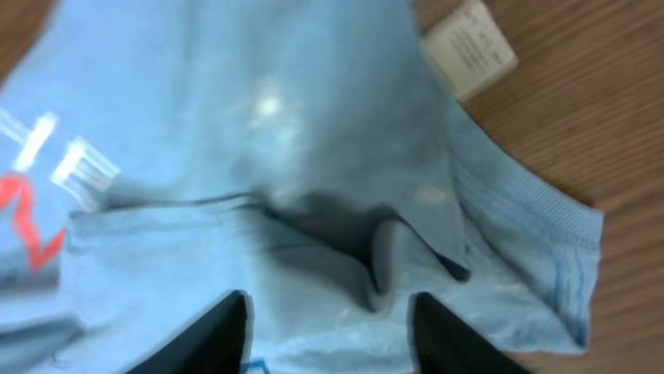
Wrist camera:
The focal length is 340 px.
How far does the point at (356, 152) lie from the point of view of this shot?
(1) 29 millimeters
(2) 64 millimeters
(3) 140 millimeters
Answer: 3
How far does the point at (444, 172) lie from the point of view of this shot?
(1) 290 millimeters
(2) 33 millimeters
(3) 140 millimeters
(4) 68 millimeters
Answer: 3
So how far is the point at (444, 172) from the point at (240, 179)?
(1) 46 millimeters
(2) 169 millimeters
(3) 88 millimeters
Answer: 3
Compare the point at (300, 240) with the point at (136, 328): which one is closer to the camera?
(1) the point at (136, 328)
(2) the point at (300, 240)
Answer: 2
